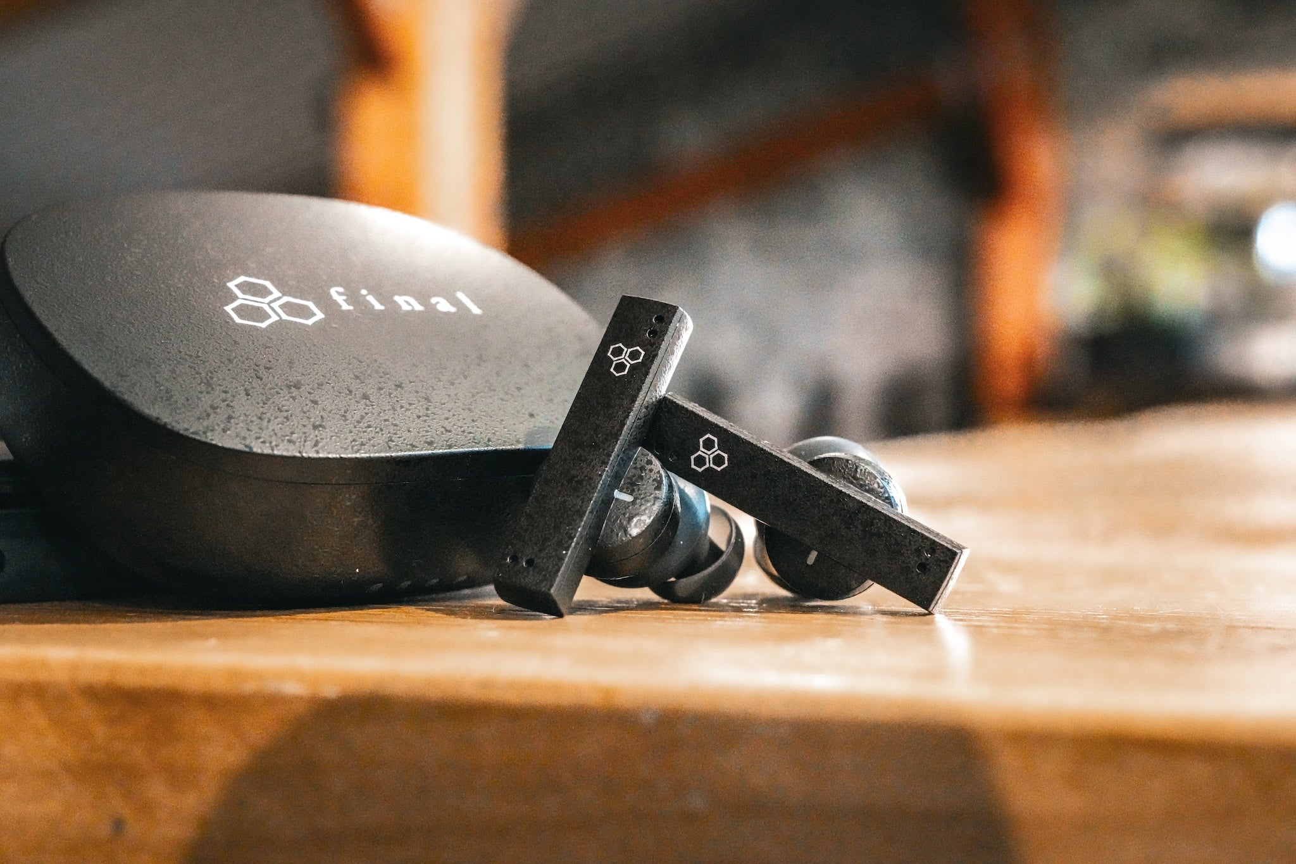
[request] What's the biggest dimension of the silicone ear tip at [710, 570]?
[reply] 1.1 centimetres.
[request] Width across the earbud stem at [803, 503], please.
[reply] 0.7 centimetres.
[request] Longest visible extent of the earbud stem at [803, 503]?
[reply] 3.4 centimetres.
